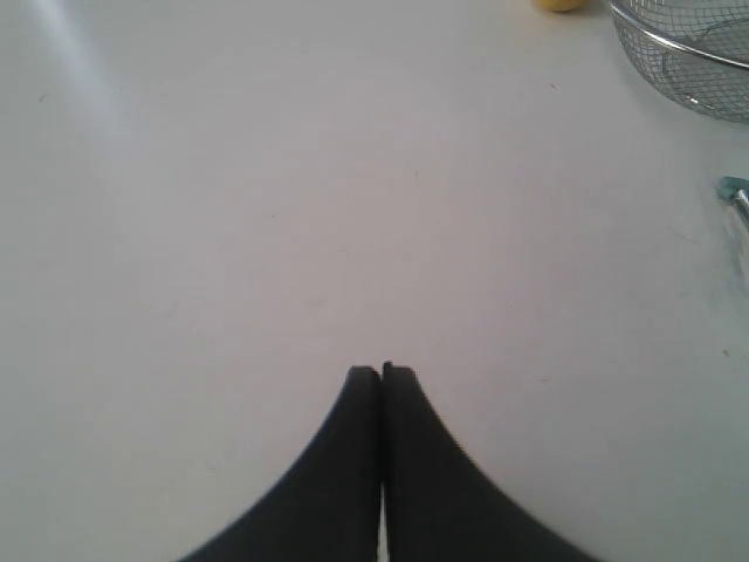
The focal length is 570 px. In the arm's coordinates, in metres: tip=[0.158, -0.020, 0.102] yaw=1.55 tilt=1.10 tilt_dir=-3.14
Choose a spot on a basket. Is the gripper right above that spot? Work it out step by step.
Basket: at (687, 46)
Going straight down, the gripper lands at: (391, 556)
Gap right in the picture ≈ 0.149 m
Gap up in the picture ≈ 0.210 m
Picture right, in the arm's axes = (cos(yaw), sin(yaw)) = (cos(1.55), sin(1.55)) = (0.021, 1.000)
Picture up, in the arm's axes = (-sin(yaw), cos(yaw)) = (-1.000, 0.021)
Move = gap right × picture right + gap up × picture up = 0.149 × (0.021, 1.000) + 0.210 × (-1.000, 0.021) = (-0.207, 0.153) m
New position = tip + move = (0.158, -0.020) + (-0.207, 0.153) = (-0.049, 0.133) m
Distance to move = √((-0.207)² + 0.153²) = 0.257 m
Lined up (within 0.02 m)? 0.257 ≥ 0.02, so no
